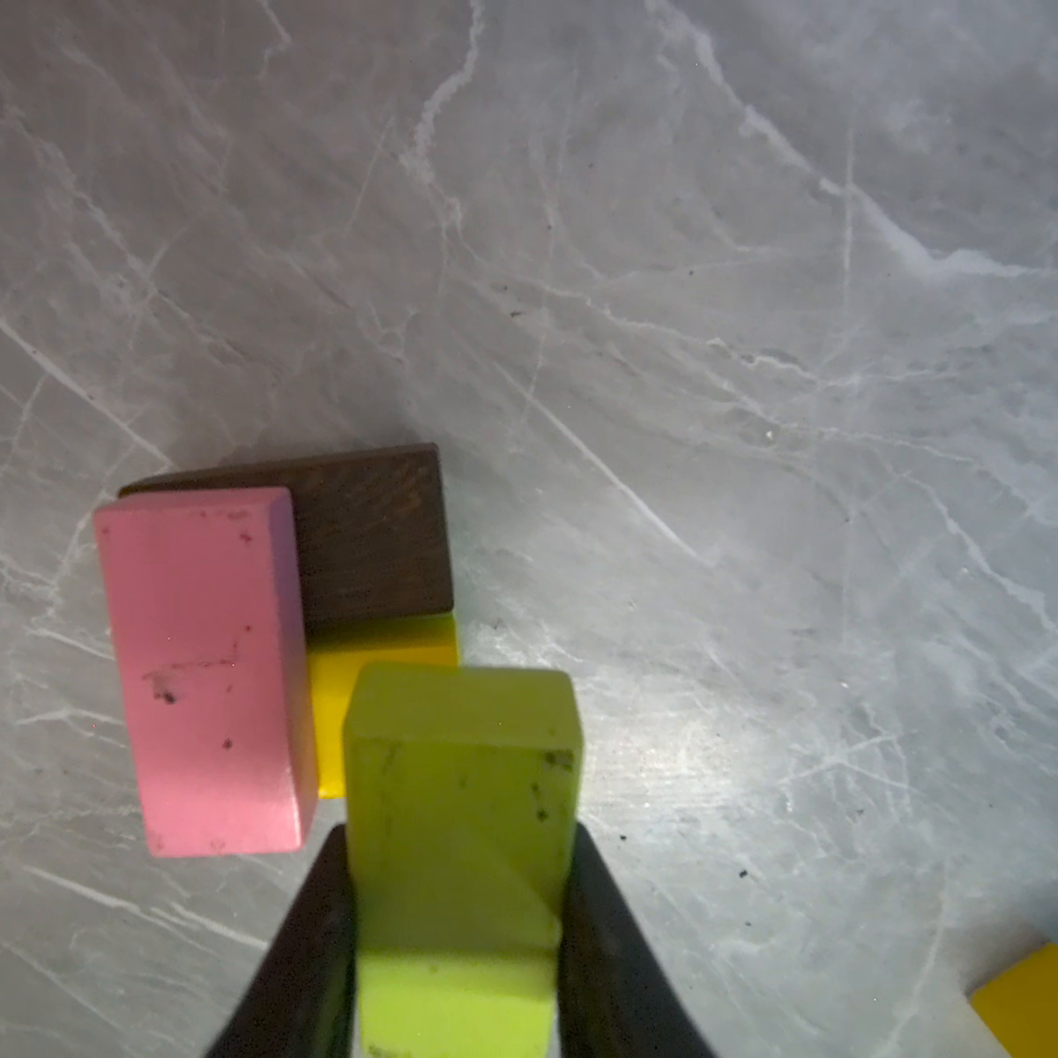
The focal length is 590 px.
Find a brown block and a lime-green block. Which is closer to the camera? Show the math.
Brown block: at (378, 540), depth: about 11.2 cm
Lime-green block: at (458, 733), depth: about 7.3 cm
Compare the depths: 7.3 < 11.2
Closer: lime-green block
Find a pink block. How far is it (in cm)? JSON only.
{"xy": [211, 668], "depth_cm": 10.1}
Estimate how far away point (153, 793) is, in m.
0.106
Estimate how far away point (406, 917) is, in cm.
8.0
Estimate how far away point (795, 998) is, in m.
0.173
